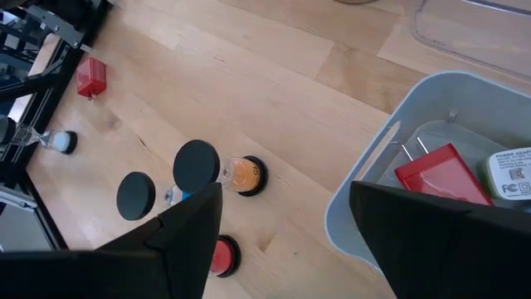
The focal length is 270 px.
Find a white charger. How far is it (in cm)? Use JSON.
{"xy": [510, 169], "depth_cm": 17.4}
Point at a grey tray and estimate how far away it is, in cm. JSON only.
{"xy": [338, 218], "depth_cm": 19.7}
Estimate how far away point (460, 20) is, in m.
0.24
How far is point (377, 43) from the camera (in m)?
0.27
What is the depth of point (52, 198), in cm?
50.2
